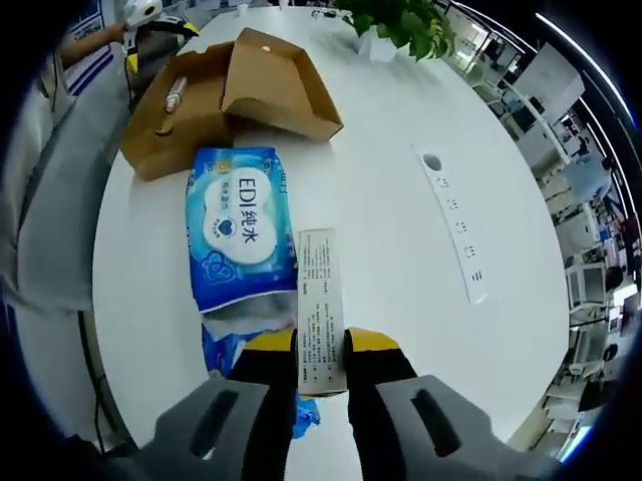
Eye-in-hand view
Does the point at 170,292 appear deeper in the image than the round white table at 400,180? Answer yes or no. No.
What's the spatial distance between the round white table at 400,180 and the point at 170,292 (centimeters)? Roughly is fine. 35 centimeters.
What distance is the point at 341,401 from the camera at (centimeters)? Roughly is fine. 19 centimeters.
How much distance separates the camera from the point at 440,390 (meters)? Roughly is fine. 0.05 meters.
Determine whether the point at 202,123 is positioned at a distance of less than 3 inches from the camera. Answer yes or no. No.
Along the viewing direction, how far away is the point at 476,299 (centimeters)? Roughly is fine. 25 centimeters.
